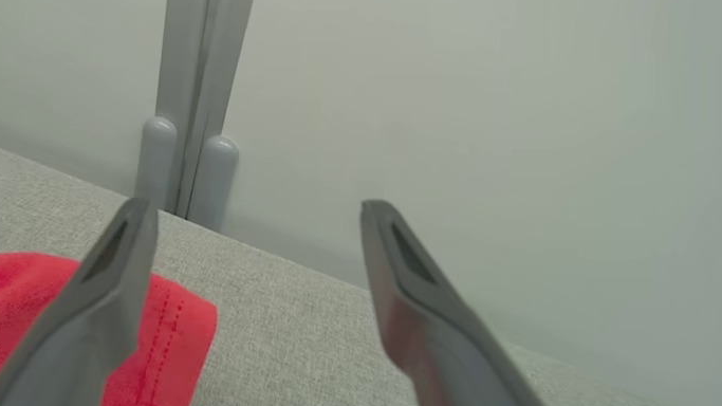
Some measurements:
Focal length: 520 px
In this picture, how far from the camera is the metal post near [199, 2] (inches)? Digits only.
17.8
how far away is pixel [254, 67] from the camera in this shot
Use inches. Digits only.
19.2
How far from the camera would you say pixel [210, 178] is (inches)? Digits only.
22.6
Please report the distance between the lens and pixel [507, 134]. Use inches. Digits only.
20.3
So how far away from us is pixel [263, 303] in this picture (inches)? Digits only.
10.1
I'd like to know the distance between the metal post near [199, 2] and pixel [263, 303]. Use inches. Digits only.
12.6
